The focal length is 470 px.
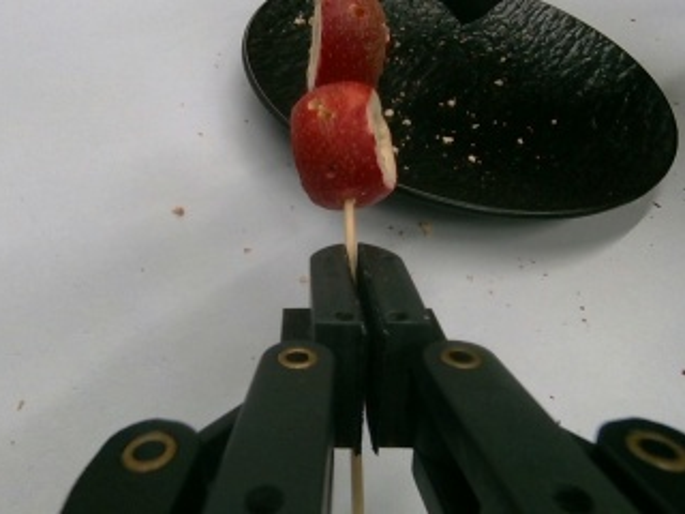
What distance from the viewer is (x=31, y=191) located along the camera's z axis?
170 millimetres

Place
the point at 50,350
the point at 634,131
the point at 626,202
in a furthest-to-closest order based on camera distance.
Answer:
1. the point at 634,131
2. the point at 626,202
3. the point at 50,350

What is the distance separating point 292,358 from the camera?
74 mm

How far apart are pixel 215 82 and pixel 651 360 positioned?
220 millimetres

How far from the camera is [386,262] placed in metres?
0.098

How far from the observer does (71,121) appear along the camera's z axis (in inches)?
7.78

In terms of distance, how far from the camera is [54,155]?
18.4 centimetres

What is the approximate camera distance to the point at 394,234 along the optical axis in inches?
7.34

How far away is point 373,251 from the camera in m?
0.103

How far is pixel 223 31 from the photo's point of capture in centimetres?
26.2

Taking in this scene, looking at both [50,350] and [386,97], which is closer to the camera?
[50,350]

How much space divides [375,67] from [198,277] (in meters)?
0.093

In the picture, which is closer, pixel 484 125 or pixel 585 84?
pixel 484 125

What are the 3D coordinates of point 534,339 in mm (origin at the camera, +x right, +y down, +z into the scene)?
(66, 29, 166)

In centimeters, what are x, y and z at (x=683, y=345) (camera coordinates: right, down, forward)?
(12.1, 3.2, 17.5)

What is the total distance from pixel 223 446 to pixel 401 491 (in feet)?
0.259

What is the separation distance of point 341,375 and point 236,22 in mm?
256

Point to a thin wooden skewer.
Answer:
(347, 228)
